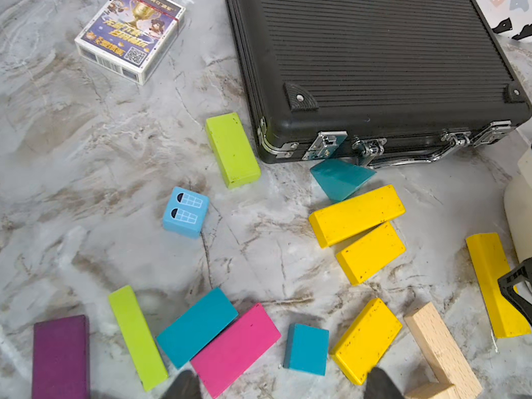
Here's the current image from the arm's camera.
In the tool frame, the black case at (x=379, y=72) is offset from the fingertips by 9 centimetres right, 4 centimetres up and 26 centimetres forward.
The forward offset of the yellow building block at (x=376, y=327) from the gripper's fingertips along the tool axis is 14 centimetres.
The off-center distance of the yellow building block at (x=376, y=327) from the gripper centerline is 7 centimetres right.
